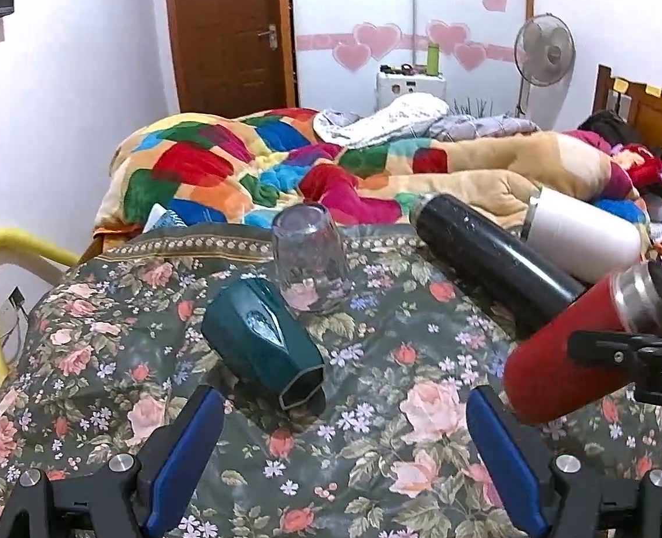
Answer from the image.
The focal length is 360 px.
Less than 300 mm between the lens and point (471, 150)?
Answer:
No.
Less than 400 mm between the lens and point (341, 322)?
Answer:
Yes.
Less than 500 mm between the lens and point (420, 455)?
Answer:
Yes.
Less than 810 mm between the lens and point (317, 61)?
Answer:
No.
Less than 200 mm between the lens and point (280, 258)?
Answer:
No.
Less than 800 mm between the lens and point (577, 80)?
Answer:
No.
